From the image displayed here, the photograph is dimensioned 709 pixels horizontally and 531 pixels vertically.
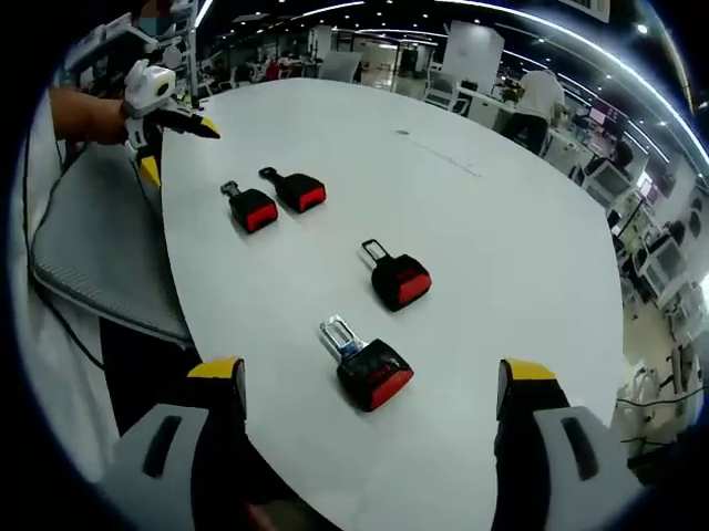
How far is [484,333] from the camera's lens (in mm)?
224

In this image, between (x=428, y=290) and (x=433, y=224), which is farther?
(x=433, y=224)

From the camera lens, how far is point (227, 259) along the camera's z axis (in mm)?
257

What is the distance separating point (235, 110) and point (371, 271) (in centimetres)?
94.4

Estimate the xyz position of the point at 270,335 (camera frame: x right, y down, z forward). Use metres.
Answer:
(-0.085, 0.067, 0.204)

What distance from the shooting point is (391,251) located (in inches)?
11.34

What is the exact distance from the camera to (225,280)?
23.7 cm

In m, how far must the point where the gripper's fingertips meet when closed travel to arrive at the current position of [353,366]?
0.06

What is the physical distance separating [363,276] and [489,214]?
0.914ft

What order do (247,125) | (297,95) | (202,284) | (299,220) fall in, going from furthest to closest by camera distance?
1. (297,95)
2. (247,125)
3. (299,220)
4. (202,284)

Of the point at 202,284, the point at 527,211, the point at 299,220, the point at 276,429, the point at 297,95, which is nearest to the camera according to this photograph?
the point at 276,429

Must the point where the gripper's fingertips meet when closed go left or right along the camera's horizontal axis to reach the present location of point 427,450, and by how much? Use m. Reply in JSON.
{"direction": "right", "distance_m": 0.052}

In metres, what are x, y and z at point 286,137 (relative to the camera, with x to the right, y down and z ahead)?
(-0.184, -0.316, 0.500)

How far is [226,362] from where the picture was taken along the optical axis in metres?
0.09

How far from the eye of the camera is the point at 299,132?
0.52 meters

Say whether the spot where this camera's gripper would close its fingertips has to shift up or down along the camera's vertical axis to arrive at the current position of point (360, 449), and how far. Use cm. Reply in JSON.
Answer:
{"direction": "down", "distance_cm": 8.7}

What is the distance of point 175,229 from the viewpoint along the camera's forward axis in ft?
0.93

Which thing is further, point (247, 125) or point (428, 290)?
point (247, 125)

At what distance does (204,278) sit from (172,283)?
2.21 inches

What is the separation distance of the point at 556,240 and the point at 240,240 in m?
0.57

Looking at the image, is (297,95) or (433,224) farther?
(297,95)

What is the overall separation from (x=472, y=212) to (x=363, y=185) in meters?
0.20

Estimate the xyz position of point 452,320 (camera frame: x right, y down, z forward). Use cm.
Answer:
(9.8, 5.8, 23.2)

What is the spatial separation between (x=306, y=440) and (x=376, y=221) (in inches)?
10.90

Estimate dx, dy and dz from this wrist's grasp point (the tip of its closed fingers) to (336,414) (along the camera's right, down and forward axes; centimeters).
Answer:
(-2.4, 6.1, 4.0)

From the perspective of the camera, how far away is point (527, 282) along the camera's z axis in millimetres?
277

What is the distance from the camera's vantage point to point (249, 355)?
0.19m
